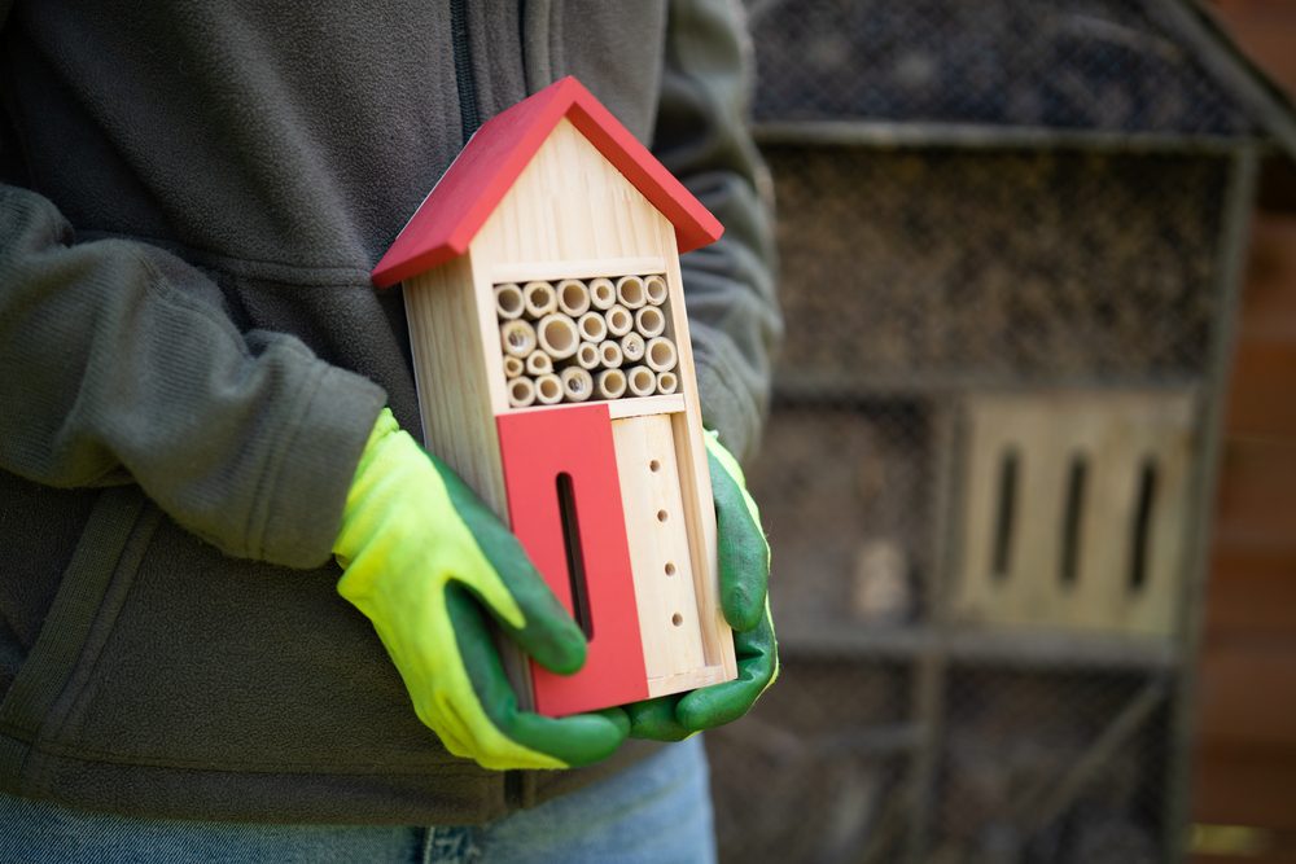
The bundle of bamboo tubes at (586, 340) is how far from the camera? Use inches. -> 32
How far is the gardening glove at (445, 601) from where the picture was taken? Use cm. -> 77
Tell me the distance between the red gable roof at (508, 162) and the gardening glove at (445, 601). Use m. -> 0.19
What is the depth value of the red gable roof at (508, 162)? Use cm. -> 79
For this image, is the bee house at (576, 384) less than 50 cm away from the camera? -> No
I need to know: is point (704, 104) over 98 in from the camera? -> No
